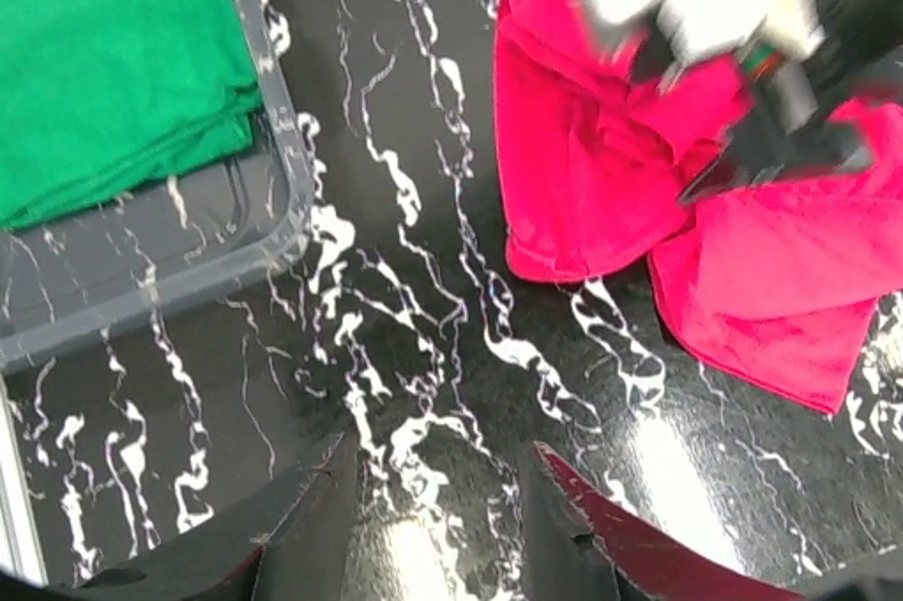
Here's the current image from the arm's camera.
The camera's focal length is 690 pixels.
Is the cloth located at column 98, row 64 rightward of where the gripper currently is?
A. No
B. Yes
A. No
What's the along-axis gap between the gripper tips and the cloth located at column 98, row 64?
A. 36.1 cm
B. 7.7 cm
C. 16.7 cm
A. 36.1 cm
